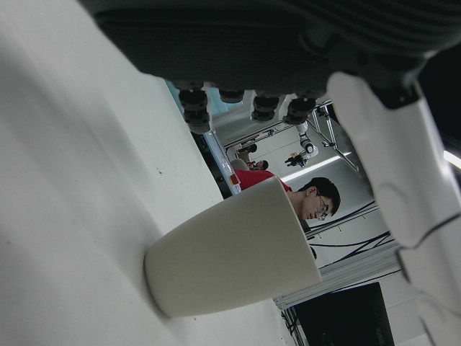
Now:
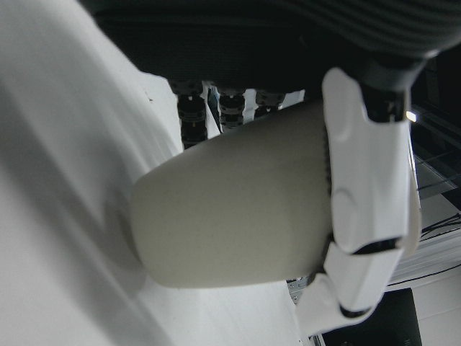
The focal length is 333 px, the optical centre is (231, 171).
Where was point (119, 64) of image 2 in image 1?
[140, 155]
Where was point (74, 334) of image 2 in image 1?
out of view
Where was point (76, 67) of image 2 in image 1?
[123, 180]
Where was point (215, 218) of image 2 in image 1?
[225, 290]
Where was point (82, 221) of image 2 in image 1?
[144, 291]
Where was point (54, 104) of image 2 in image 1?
[120, 218]
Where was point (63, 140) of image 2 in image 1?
[128, 241]
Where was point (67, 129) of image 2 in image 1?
[128, 231]
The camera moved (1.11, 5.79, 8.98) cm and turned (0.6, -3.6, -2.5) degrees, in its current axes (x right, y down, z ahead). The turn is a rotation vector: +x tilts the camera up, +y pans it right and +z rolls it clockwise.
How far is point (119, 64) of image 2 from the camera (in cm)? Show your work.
Same point in image 1: (140, 155)
Lens distortion: small
Without the rotation = (140, 155) rotated by (-0.6, 3.6, 2.5) degrees = (163, 155)
Shift in y = 155 - 64 = 91 px
Pixels from centre = 155 - 171 = -16 px
Depth = (focal length * move down - pixels from centre * move ahead) / shift = (333 * 5.79 - (-16) * 8.98) / 91 = (1928.07 - (-143.68)) / 91 = 2071.75 / 91 = 22.8 cm
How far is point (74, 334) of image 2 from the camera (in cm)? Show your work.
Same point in image 1: out of view, so can't triangulate
Estimated depth ~ 10.3 cm
